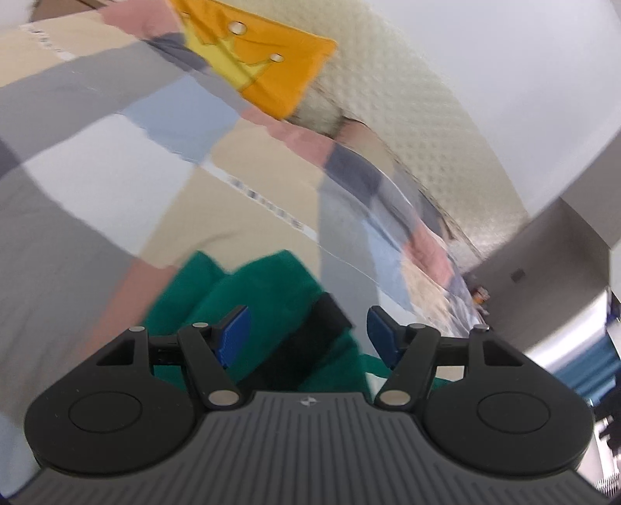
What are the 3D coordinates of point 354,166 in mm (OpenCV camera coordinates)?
(119, -205, 753)

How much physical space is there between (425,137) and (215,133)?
0.84 m

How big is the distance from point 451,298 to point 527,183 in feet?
2.73

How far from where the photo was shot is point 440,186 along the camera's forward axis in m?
1.10

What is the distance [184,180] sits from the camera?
0.35 metres

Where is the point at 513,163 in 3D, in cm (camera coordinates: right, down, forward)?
(96.6, -37.4, 108.9)

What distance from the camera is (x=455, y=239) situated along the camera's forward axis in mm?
1233

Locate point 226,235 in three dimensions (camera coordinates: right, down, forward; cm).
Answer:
(-10.5, -0.9, 35.3)

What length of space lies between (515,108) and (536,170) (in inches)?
14.26

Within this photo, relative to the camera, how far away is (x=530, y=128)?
3.219 ft

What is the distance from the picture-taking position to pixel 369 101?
3.069 feet

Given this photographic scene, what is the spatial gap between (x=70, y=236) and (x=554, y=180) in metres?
1.80

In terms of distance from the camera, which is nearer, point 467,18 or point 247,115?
point 247,115

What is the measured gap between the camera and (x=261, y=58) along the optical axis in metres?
0.71

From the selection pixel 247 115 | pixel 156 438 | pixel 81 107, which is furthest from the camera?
pixel 247 115

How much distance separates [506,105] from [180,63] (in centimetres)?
124.8

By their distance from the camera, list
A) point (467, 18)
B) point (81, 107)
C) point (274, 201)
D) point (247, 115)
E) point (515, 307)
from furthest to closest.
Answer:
point (515, 307), point (467, 18), point (247, 115), point (274, 201), point (81, 107)

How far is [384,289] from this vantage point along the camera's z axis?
0.59 meters

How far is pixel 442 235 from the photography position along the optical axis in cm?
108.4

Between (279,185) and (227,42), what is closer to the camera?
(279,185)

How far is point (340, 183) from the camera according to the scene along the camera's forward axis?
2.339 feet

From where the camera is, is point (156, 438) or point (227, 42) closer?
point (156, 438)

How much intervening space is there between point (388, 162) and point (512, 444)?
1.00 metres
